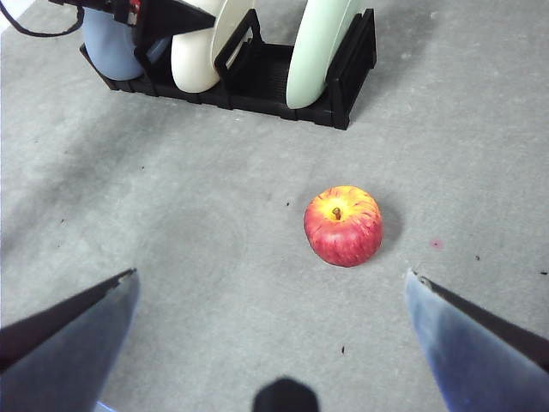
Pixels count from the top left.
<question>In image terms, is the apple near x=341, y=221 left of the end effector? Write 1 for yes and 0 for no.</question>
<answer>0</answer>
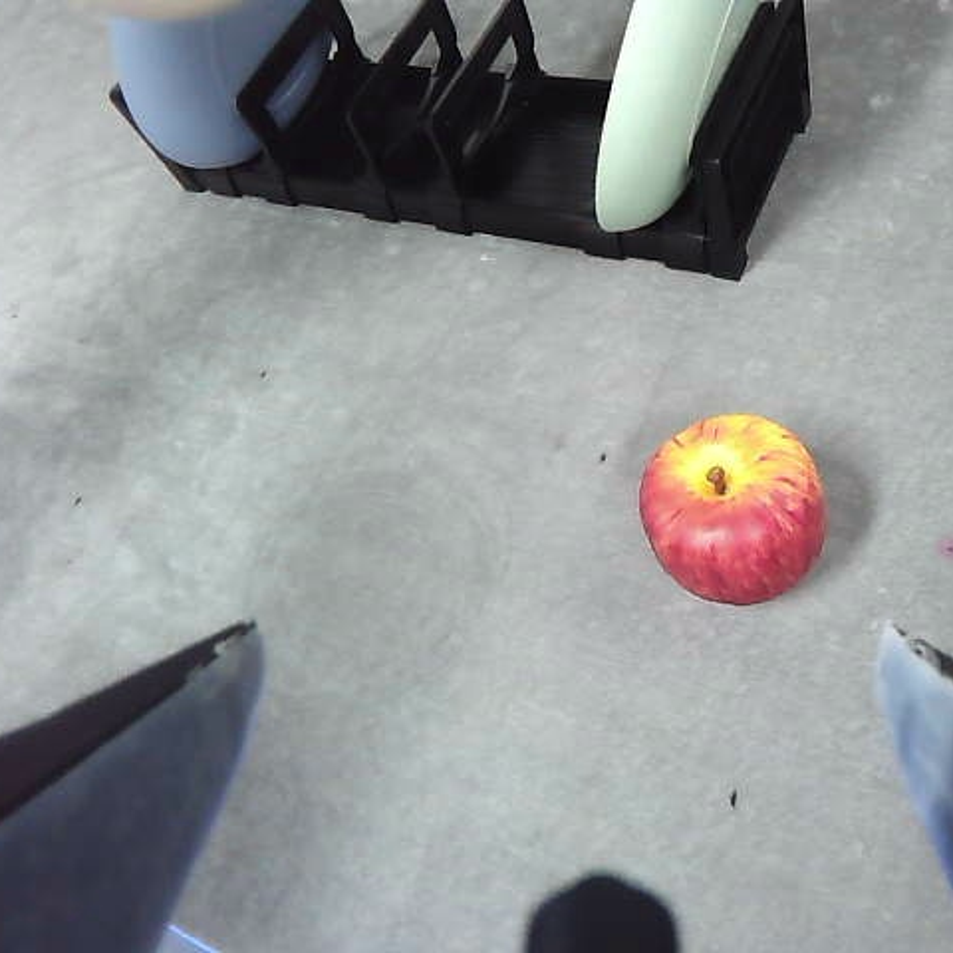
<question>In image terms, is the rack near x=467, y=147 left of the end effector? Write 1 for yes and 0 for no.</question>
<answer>1</answer>
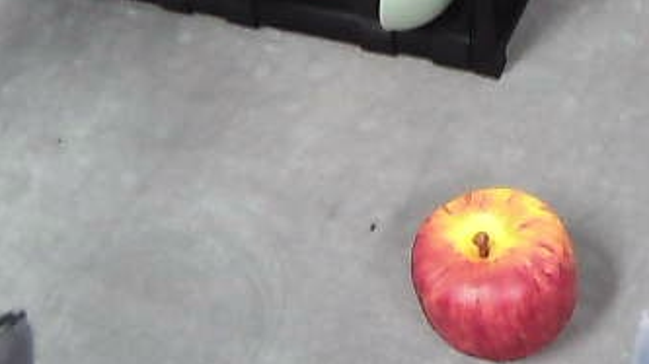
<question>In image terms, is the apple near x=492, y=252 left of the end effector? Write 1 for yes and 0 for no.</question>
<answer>0</answer>
